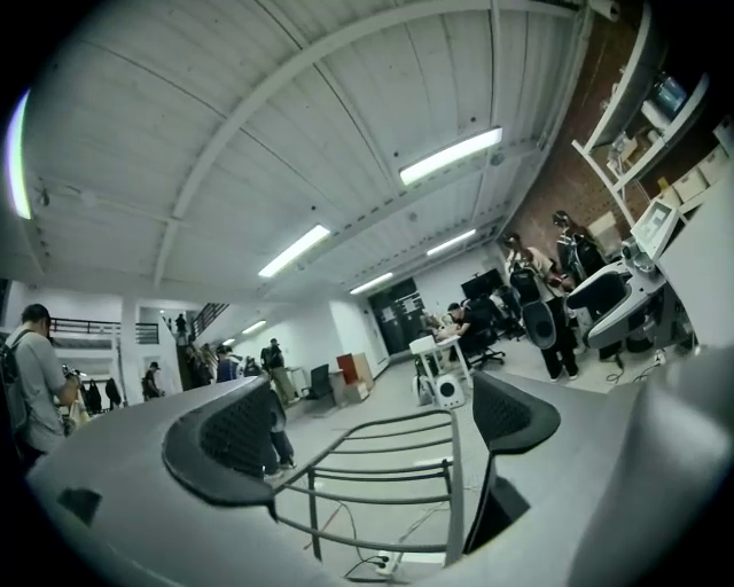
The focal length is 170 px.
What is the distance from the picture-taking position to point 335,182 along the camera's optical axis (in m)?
1.75

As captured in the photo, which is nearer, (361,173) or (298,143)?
(298,143)

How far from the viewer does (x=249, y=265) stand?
246.2cm

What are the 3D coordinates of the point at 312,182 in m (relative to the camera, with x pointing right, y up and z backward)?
(-0.638, 1.191, -1.636)

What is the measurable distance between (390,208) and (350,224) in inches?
25.82

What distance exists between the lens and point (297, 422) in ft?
9.28

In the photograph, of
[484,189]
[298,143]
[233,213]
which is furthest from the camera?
[484,189]

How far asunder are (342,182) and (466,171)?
1.75m

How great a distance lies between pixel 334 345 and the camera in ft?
12.99

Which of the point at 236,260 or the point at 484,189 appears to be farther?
the point at 484,189

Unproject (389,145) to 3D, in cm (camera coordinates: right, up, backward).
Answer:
(18.6, 155.8, -149.3)

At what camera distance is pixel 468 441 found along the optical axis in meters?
1.10

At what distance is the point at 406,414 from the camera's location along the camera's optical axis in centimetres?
207.7

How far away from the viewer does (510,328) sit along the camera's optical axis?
3.22 m

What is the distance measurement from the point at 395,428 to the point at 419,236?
362.8 centimetres

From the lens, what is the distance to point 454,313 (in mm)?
2629

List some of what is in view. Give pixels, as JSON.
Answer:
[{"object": "rack", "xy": [391, 464]}]

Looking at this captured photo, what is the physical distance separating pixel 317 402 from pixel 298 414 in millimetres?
509
